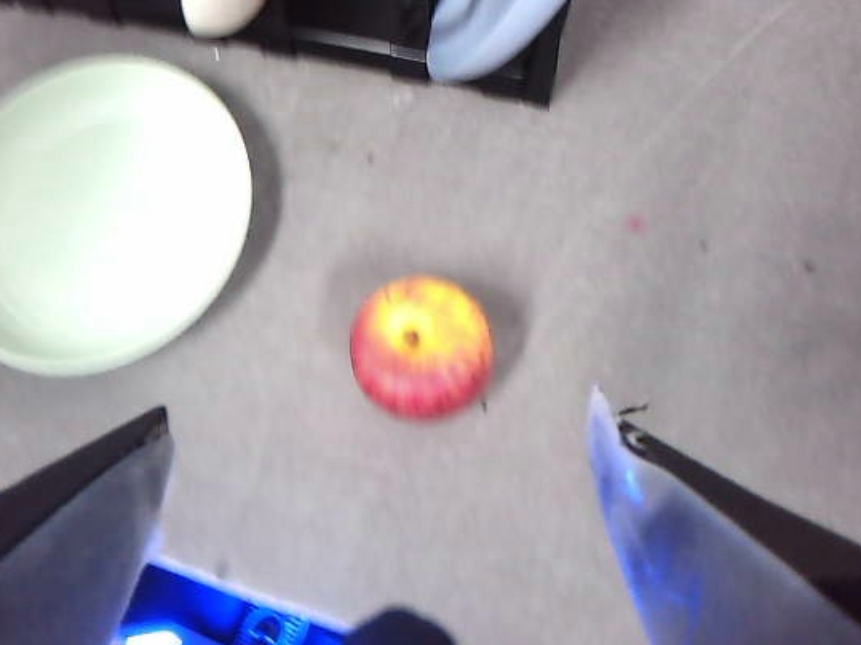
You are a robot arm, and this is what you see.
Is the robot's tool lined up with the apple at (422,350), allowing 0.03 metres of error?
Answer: no
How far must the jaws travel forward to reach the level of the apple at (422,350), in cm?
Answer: 19.0 centimetres in the pointing direction.
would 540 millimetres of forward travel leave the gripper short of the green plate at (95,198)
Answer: no
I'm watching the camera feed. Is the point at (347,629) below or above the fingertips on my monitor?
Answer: In the image, the point at (347,629) is below the fingertips.
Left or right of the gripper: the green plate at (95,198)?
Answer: Should be left.
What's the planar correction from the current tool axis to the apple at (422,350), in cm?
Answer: It's 1.8 centimetres right and 7.8 centimetres down in the gripper's frame.
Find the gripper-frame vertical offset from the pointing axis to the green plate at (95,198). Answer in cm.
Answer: The gripper should go 3.9 centimetres down.
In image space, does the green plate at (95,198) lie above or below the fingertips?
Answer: The green plate at (95,198) appears above the fingertips in the camera image.
